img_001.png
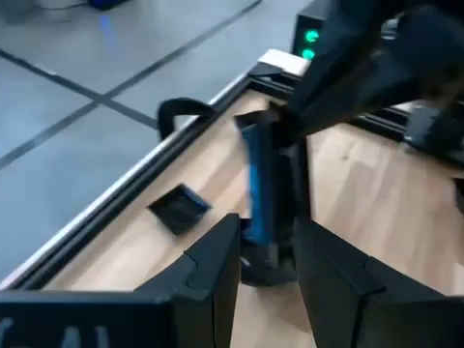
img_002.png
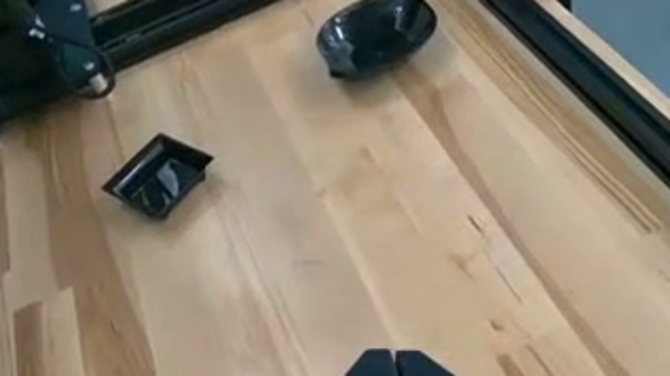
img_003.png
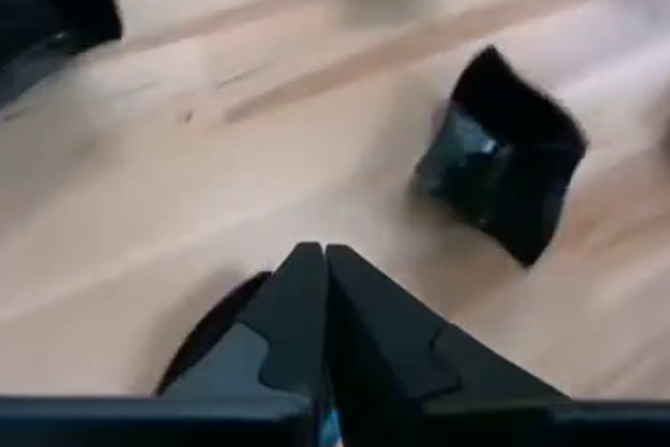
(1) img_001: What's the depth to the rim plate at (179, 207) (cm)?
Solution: 42.2
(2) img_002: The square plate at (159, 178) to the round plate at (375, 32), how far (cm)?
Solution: 19.4
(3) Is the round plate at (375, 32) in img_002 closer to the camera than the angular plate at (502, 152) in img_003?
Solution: No
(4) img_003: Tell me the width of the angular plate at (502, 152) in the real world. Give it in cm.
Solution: 7.5
